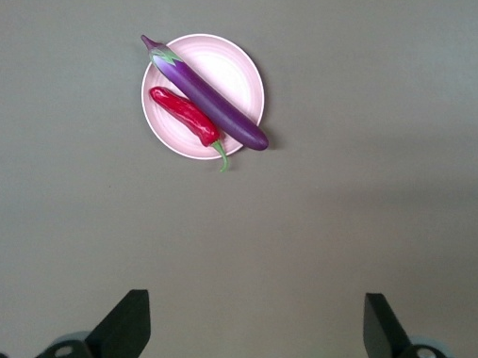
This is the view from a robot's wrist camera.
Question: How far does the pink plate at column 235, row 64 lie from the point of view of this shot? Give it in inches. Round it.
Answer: ~23 inches

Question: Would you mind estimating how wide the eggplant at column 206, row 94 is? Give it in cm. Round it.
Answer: ~4 centimeters

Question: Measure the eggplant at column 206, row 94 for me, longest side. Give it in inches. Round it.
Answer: ~9 inches

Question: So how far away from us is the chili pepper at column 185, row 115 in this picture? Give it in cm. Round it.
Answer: ~58 centimeters

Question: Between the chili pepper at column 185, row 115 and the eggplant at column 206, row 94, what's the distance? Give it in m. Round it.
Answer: ~0.05 meters

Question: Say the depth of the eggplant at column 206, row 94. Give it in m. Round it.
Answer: ~0.56 meters

